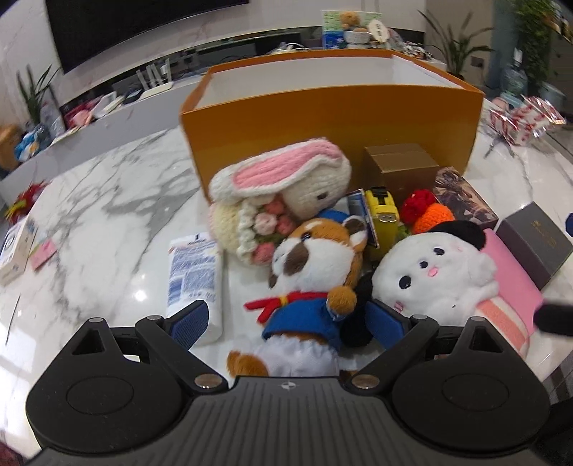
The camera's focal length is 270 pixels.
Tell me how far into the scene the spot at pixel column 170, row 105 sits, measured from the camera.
122.6 cm

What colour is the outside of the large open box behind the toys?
Orange-brown

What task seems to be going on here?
A gripper seems to be reaching for the soft toys on the table, perhaps to put them in the open box.

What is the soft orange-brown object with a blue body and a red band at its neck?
A stuffed animal toy

